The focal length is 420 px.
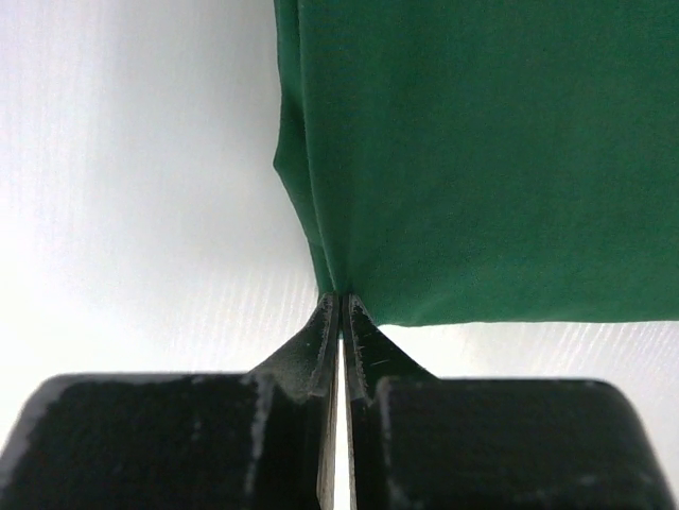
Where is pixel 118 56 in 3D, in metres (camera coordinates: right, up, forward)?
(-0.085, 0.073, 0.155)

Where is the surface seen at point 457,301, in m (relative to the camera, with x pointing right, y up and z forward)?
(0.050, -0.022, 0.181)

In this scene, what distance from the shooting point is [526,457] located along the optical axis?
1.17 inches

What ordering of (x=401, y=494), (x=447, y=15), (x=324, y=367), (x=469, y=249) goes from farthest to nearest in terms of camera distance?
(x=469, y=249)
(x=447, y=15)
(x=324, y=367)
(x=401, y=494)

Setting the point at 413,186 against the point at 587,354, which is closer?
the point at 413,186

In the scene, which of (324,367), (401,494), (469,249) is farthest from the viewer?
(469,249)

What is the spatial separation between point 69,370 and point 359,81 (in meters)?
0.19

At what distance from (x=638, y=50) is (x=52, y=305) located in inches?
10.22

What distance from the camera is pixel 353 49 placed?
0.14 meters

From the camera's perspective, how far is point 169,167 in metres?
0.17

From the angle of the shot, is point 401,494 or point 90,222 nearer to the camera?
point 401,494

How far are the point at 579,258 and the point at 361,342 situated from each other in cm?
12.5

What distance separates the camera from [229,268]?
18.0 centimetres

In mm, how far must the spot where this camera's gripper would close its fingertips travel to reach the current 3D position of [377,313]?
32

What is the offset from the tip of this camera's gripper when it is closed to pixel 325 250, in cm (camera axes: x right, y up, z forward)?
(-0.6, 1.7, 1.5)

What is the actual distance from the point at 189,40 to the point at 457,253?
13.2 centimetres

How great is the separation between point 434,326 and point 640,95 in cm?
12.1

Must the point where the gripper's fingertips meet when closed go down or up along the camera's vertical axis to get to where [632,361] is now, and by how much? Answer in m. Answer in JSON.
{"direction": "down", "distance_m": 0.036}

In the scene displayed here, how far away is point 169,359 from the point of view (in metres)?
0.19

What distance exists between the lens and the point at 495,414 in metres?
0.03

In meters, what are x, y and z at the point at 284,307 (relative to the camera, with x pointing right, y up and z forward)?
(-0.026, -0.025, 0.186)

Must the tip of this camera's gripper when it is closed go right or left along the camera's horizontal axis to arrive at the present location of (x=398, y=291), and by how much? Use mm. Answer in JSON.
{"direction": "right", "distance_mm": 24}

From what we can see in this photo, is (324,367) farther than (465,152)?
No

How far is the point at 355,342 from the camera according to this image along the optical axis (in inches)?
3.86

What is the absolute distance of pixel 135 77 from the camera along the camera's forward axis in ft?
0.52

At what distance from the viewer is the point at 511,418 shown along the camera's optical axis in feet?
0.11

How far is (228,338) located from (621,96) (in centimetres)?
18.8
